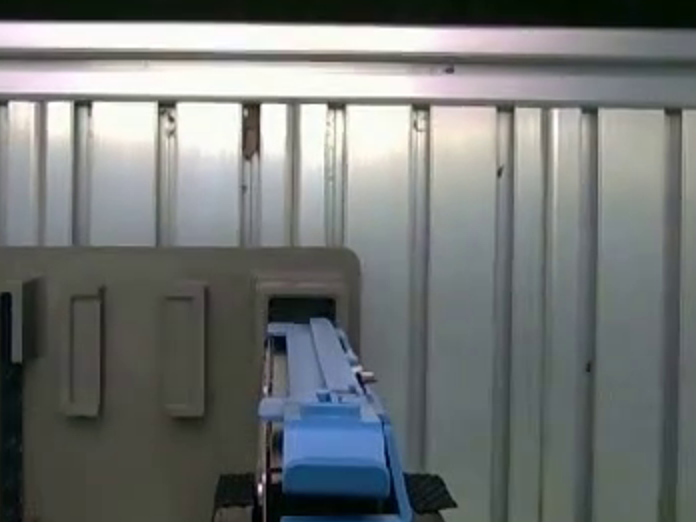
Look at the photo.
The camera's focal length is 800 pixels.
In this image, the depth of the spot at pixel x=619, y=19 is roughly 123.2 cm.
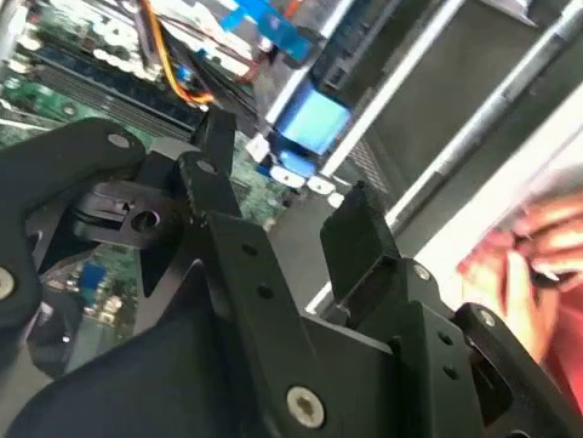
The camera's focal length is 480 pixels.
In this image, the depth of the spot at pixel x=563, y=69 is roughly 20.8 cm.
